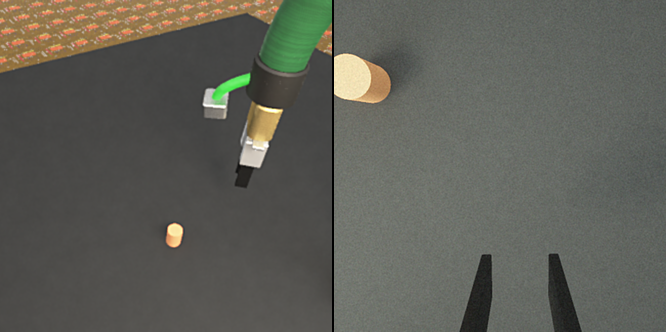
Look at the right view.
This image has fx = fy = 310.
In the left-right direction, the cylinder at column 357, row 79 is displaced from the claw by 9.2 centimetres left.
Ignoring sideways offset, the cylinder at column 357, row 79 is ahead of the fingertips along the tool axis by 4.7 centimetres.
